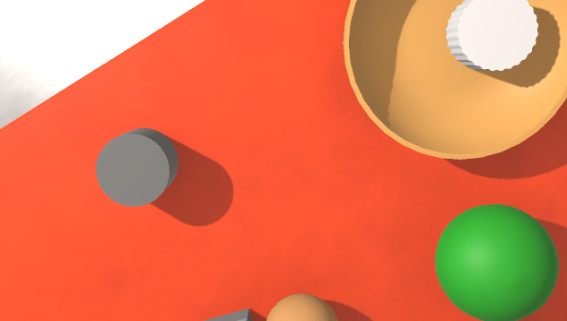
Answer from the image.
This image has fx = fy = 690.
The distance from the camera to the cap at (492, 30) is 0.375 metres.
The distance from the camera to the bowl at (420, 58) is 0.406 metres.
The distance from the camera to the ball at (496, 263) is 0.362 metres.
The distance from the camera to the cylinder at (136, 167) is 0.386 metres.
The distance from the camera to the spot at pixel (64, 320) is 0.435 metres.
The distance from the camera to the spot at pixel (270, 283) is 0.431 metres.
From the ball at (496, 263) to the cylinder at (136, 167) it is 0.202 metres.
Measured from the camera, the spot at pixel (217, 72) is 0.412 metres away.
